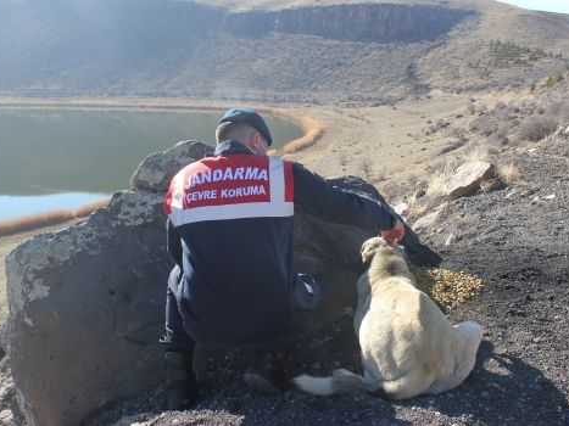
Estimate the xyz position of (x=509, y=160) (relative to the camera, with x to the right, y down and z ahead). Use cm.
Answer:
(403, -95, 1084)

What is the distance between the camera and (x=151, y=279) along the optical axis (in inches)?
202

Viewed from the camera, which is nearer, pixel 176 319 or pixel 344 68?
pixel 176 319

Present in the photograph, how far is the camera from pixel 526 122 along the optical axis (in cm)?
1974

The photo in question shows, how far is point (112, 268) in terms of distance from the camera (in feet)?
16.6

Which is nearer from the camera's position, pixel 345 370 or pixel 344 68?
pixel 345 370

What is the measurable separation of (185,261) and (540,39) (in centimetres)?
6913

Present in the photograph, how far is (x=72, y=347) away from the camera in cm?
472

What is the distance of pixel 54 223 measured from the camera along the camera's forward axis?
24343mm

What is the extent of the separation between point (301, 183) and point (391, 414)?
1.44 metres

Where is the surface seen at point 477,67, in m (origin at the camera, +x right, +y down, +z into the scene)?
(18.18, -13.75, 57.30)

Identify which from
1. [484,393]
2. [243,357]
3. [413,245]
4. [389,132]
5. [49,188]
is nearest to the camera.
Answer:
[484,393]

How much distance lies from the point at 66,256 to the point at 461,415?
3312 mm

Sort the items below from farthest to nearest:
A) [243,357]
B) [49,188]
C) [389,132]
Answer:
[389,132] > [49,188] > [243,357]

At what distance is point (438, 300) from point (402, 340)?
150 centimetres

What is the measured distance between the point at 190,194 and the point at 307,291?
1.01 m

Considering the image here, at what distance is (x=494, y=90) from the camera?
45.9 meters

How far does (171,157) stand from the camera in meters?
5.90

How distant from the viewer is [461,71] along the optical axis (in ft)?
194

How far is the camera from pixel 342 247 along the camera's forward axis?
220 inches

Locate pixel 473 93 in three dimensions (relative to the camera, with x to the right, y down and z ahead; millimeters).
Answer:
(15334, -9745, 49275)

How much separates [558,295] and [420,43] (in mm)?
73488

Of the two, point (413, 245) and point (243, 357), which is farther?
point (413, 245)
